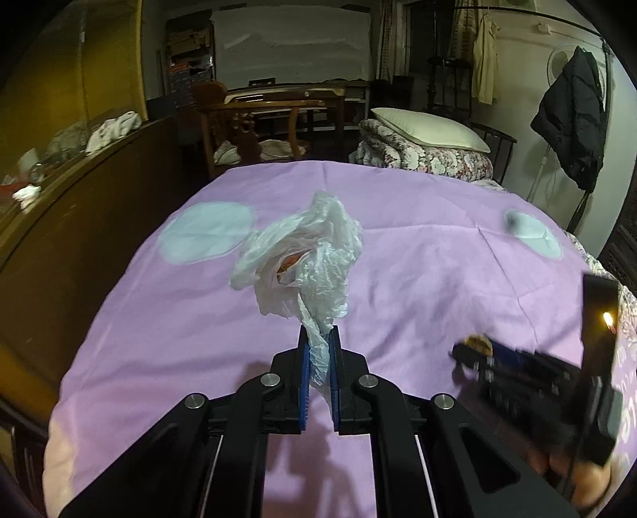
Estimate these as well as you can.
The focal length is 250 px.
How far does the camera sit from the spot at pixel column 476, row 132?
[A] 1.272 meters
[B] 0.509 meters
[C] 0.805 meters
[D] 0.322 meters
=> [A]
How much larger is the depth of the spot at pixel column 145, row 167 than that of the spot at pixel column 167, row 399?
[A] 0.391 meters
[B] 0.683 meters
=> [A]
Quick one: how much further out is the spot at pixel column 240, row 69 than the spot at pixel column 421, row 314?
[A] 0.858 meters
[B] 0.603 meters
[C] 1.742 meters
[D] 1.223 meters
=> [C]
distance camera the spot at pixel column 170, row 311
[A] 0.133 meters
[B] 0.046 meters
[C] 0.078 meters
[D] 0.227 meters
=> [D]
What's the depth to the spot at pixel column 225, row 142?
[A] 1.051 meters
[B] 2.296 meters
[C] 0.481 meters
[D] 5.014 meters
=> [A]
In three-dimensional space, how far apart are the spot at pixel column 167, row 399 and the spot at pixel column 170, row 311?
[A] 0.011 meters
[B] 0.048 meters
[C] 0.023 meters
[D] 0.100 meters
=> [D]
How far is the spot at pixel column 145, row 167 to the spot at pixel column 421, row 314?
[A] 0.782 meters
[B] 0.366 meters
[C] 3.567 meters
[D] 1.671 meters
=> [A]
